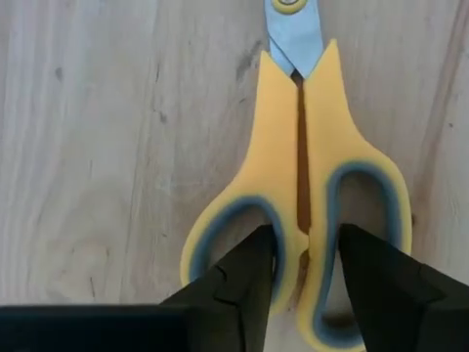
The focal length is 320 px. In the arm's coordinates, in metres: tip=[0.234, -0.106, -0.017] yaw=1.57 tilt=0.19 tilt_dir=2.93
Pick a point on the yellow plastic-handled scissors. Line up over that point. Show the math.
Yellow plastic-handled scissors: at (296, 186)
Going straight down, the gripper lands at: (304, 234)
Offset right in the image ≈ -0.004 m
Offset up in the image ≈ 0.018 m
Image right, in the arm's axes = (cos(yaw), sin(yaw)) = (cos(1.57), sin(1.57)) = (0.001, 1.000)
Image up, in the arm's axes = (-sin(yaw), cos(yaw)) = (-1.000, 0.001)
Move = offset right × image right + offset up × image up = -0.004 × (0.001, 1.000) + 0.018 × (-1.000, 0.001) = (-0.018, -0.004) m
Target = tip + move = (0.234, -0.106) + (-0.018, -0.004) = (0.216, -0.110) m
Length of the move = √((-0.018)² + (-0.004)²) = 0.018 m
Lined up already (within 0.02 m)? 0.018 < 0.02, so yes
